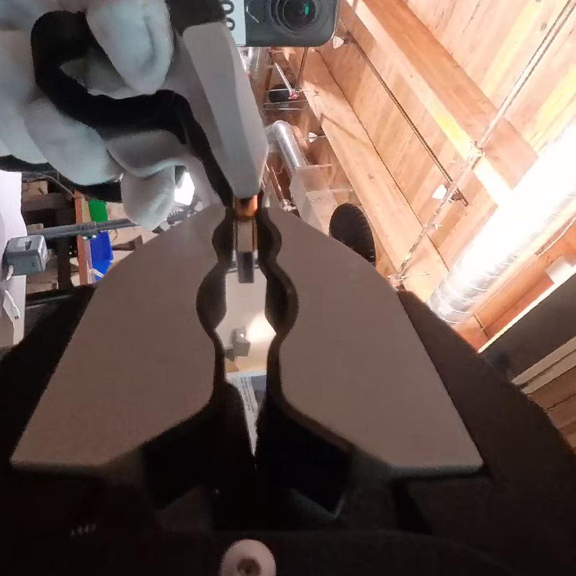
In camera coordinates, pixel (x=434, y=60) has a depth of 348 cm.
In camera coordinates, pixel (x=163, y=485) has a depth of 7 cm.
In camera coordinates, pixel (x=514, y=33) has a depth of 300 cm.
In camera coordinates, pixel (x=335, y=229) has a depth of 224 cm.
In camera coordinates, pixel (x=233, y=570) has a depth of 5 cm.
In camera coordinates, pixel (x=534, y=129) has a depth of 302 cm.
